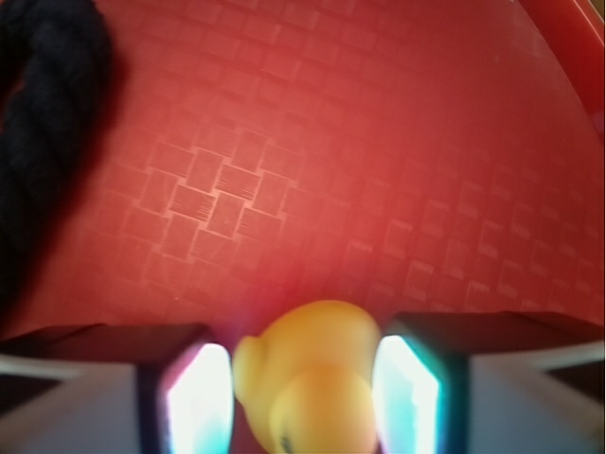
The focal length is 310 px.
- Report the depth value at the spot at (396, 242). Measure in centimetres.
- ~8.1 cm
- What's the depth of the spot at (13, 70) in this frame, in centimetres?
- ~6.8 cm
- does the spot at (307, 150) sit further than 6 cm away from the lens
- yes
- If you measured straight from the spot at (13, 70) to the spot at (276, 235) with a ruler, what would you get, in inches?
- ~3.0 in
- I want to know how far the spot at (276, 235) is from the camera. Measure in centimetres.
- ~7.8 cm
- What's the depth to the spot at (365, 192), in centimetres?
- ~8.2 cm
